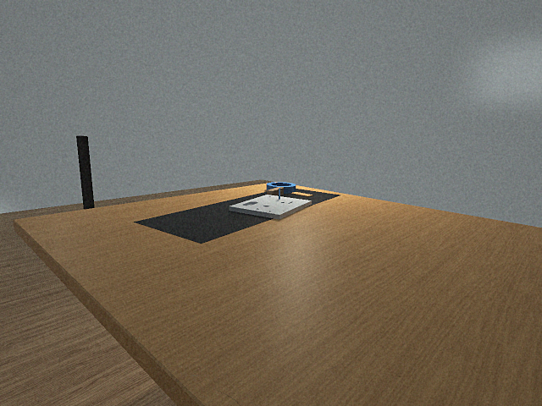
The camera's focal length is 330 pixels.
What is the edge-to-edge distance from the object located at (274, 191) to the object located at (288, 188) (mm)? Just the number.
11
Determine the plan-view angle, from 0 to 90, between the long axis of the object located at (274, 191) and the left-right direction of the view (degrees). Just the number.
60
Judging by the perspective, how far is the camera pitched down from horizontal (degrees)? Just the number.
13
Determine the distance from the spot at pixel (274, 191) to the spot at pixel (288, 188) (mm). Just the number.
97
